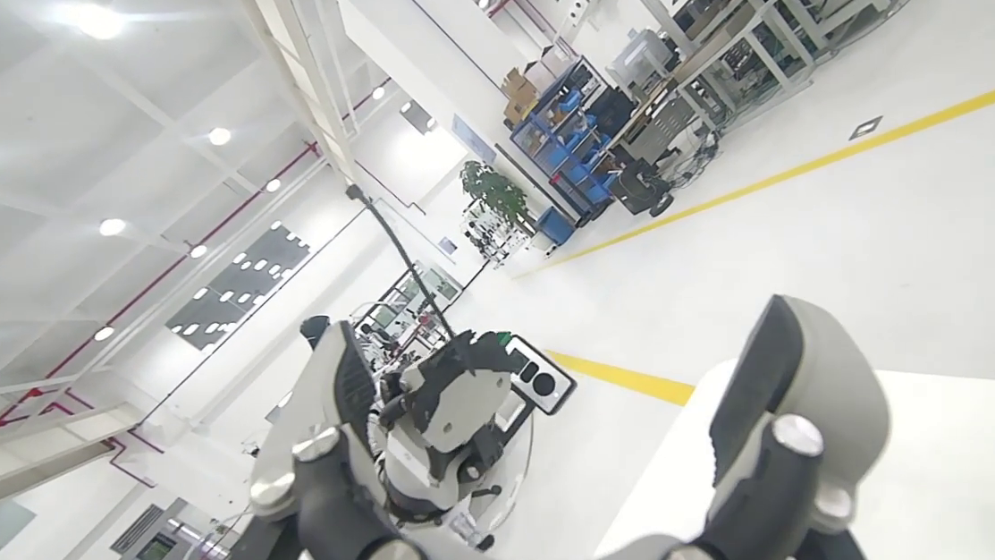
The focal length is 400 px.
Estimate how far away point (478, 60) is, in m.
5.04
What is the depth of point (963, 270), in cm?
115.1
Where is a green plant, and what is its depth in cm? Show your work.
Position in the image: (482, 179)
Opposite edges: (462, 168), (530, 216)
Size in pixels = sqrt((530 - 462)^2 + (216 - 168)^2) = 83 px
Real size ≈ 114.4 cm
Distance = focal length * real size / size in pixels = 400 * 114.4 / 83 = 551.3 cm
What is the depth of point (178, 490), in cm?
621.8
